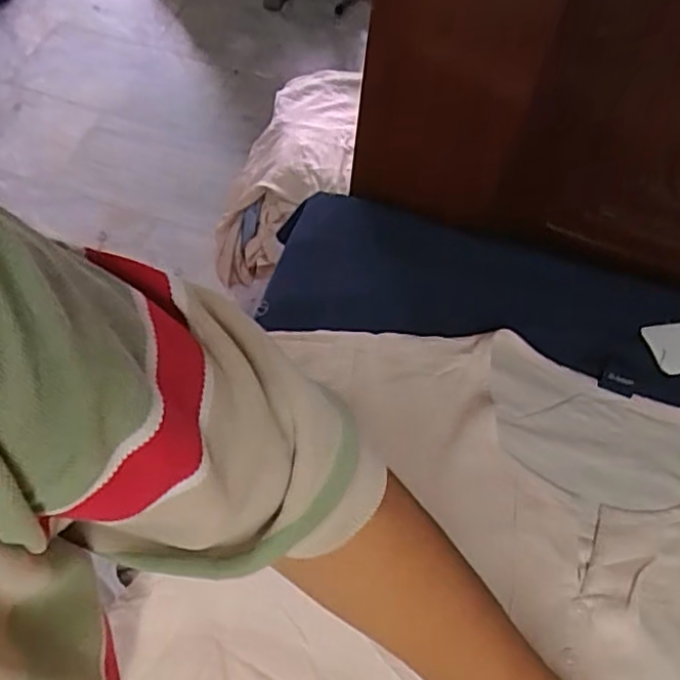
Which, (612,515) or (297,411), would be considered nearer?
(297,411)

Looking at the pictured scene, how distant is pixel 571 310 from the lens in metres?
0.58

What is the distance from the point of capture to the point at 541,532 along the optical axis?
0.44 m

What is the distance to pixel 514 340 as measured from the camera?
1.682ft

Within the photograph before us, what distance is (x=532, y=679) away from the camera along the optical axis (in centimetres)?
29.1

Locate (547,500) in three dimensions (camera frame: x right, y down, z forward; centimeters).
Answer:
(14.6, 11.3, 45.7)

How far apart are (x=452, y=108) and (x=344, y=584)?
0.78 meters

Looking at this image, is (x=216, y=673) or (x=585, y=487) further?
(x=585, y=487)

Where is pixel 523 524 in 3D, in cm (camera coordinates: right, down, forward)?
(12.7, 12.8, 44.5)

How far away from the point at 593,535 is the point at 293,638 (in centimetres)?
21.9

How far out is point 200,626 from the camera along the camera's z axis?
39.3 centimetres

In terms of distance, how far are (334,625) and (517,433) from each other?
7.69 inches

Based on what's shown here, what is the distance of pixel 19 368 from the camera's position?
0.508ft

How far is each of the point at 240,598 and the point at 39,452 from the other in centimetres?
27.0

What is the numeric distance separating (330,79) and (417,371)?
3.254ft

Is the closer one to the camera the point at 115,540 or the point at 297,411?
the point at 297,411

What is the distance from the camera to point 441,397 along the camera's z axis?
1.624ft

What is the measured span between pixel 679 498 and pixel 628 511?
0.04 metres

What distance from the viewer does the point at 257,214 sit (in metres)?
1.27

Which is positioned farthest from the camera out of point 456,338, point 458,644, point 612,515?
point 456,338

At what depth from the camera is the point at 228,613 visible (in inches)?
15.57

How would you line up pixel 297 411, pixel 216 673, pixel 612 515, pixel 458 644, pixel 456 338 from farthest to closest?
pixel 456 338 → pixel 612 515 → pixel 216 673 → pixel 458 644 → pixel 297 411

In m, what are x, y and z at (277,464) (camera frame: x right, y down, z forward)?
(-0.022, 0.044, 0.230)
